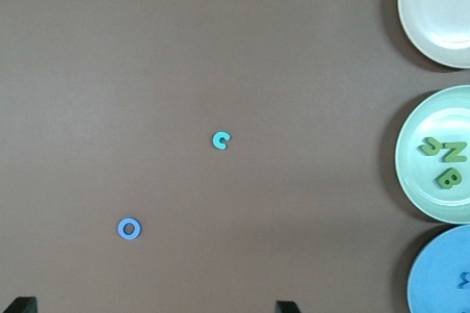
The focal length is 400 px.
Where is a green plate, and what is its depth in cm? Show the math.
Position in the image: (454, 139)
Edges: (453, 87), (453, 223)
Size in the image = 223 - 87 = 136 px
Physical size ≈ 19.5 cm
Distance from the camera = focal length × physical size / size in the image = 400 × 19.5 / 136 = 57.4 cm
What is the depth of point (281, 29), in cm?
58.5
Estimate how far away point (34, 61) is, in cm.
59.3
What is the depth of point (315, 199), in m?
0.602
